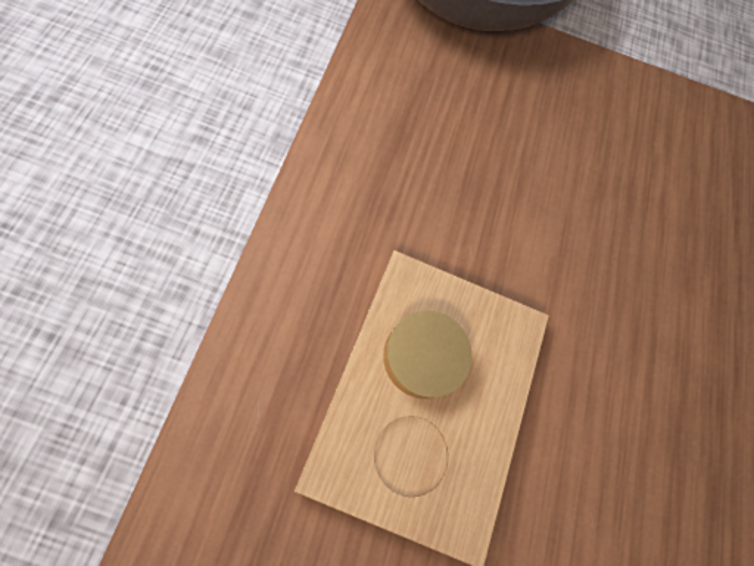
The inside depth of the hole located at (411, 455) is 0.3 cm.
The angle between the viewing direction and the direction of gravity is 19 deg.
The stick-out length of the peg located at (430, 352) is 1.8 cm.
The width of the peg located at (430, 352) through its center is 5.2 cm.
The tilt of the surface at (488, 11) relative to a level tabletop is 75 deg.
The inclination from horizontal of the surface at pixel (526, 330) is 0 deg.
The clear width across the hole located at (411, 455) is 4.5 cm.
